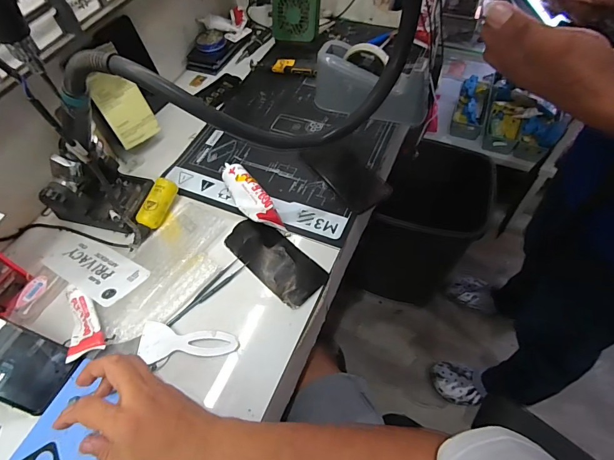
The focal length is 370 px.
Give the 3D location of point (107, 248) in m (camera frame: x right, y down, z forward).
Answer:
(-0.300, 0.028, 0.561)

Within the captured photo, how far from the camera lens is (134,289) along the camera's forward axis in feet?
1.64

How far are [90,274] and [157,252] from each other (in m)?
0.09

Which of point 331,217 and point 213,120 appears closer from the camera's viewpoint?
point 213,120

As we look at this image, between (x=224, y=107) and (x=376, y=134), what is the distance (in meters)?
0.30

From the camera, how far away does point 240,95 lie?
2.469 feet

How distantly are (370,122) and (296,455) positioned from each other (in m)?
0.55

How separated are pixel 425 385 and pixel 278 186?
84.8 centimetres

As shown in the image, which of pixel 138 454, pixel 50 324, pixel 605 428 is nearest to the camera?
pixel 138 454

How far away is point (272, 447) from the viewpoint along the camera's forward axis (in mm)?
342

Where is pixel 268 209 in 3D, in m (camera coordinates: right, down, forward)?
(-0.057, -0.030, 0.554)

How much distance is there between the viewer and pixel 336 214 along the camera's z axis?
57.6 cm

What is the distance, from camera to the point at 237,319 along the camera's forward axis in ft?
3.26

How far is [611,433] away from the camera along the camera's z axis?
42.26 inches

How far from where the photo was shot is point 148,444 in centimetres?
31.4

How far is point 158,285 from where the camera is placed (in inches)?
19.94

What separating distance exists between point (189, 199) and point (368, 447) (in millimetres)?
438

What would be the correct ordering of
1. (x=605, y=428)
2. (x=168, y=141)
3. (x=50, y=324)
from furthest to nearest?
(x=605, y=428), (x=168, y=141), (x=50, y=324)

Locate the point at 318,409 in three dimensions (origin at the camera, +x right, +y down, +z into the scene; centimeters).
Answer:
(2.0, 30.3, 63.1)

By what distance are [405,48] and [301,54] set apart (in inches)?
20.23

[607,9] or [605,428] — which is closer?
[607,9]

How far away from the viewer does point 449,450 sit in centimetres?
33.2

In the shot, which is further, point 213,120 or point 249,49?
point 249,49
